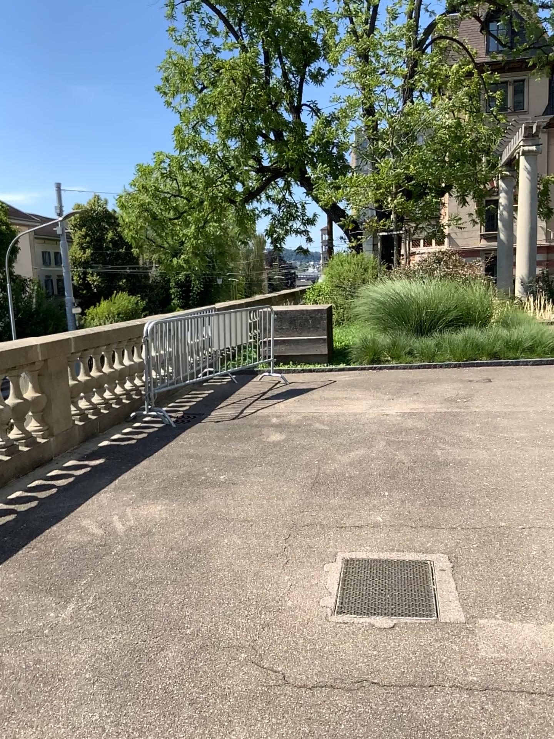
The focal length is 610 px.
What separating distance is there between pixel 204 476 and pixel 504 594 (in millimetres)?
2620

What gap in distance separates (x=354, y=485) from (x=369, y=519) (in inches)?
25.8

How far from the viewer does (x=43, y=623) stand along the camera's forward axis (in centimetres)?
283

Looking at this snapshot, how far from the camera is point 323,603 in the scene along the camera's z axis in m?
2.80

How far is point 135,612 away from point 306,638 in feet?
2.76

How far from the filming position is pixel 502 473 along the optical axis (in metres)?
4.32

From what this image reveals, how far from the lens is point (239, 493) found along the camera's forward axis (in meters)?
4.37

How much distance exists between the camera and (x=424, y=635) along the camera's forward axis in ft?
8.23

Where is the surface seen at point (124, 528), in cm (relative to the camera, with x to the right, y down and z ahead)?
(-96, 105, 387)

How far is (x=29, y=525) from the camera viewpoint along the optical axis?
3984 millimetres

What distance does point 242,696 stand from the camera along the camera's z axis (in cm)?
222

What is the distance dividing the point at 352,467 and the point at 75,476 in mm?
2225

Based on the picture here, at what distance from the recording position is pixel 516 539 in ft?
10.7

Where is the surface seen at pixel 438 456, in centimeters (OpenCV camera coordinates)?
(129, 75, 486)

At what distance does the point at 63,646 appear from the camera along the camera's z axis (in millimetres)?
2625

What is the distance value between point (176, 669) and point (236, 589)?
631 mm

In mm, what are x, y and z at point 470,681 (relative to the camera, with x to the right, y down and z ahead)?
(701, 1152, 2213)
